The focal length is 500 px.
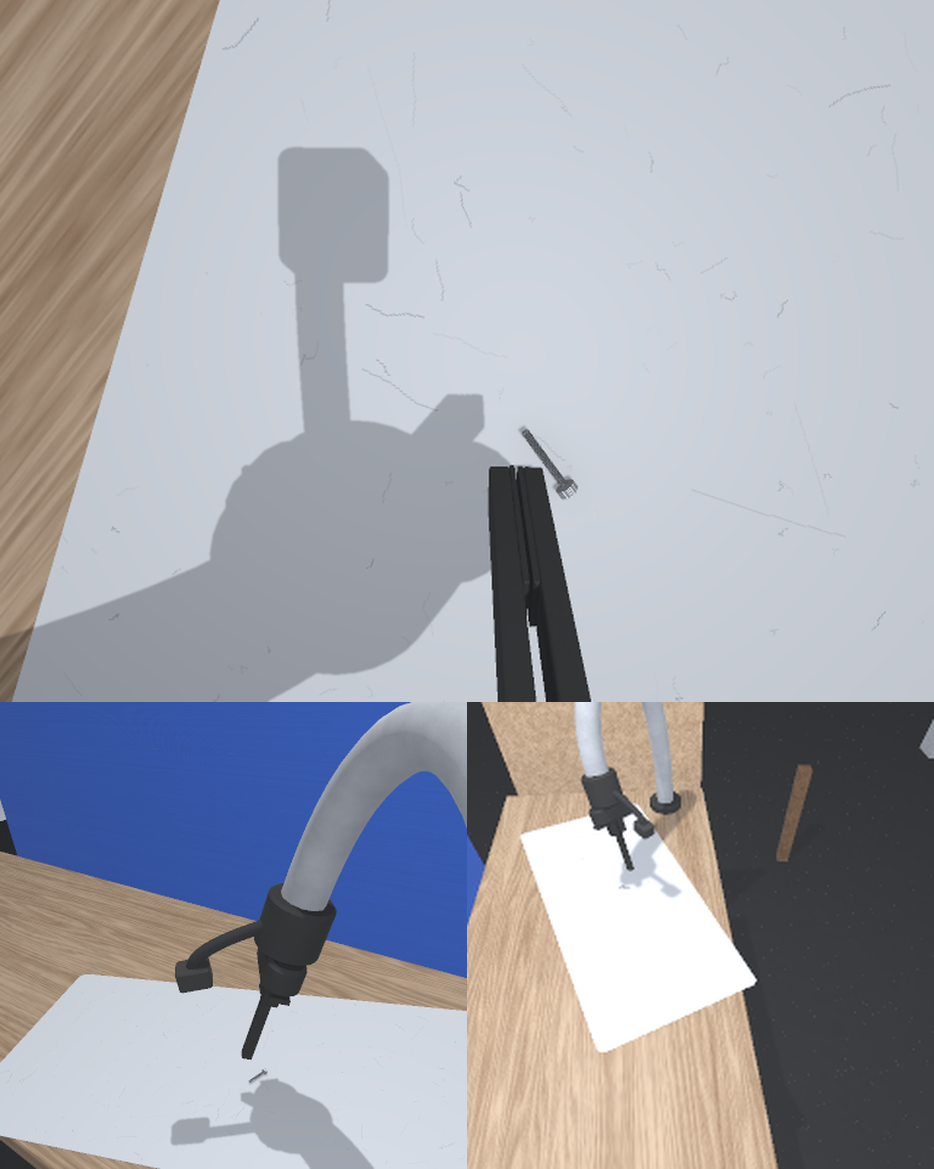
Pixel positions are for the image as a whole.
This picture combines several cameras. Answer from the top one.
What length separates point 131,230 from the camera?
0.545ft

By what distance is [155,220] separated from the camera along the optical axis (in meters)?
0.166

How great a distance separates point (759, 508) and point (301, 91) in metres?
0.213

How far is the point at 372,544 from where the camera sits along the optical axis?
17.8cm

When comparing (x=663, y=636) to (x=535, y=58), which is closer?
(x=535, y=58)

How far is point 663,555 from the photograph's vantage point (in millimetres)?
182

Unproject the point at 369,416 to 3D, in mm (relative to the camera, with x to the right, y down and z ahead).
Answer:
(-33, 22, 174)

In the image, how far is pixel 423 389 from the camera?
6.85 inches

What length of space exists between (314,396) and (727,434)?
0.145 metres

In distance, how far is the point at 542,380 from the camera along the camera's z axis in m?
0.175

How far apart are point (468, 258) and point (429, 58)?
0.065m

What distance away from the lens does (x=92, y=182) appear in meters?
0.164

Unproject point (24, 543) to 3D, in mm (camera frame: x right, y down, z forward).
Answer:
(-153, 66, 174)

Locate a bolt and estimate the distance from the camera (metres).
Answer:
[564, 485], 0.174 metres

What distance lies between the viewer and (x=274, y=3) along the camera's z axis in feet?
0.528

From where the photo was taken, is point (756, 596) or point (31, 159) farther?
point (756, 596)

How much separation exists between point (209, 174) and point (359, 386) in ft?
0.278
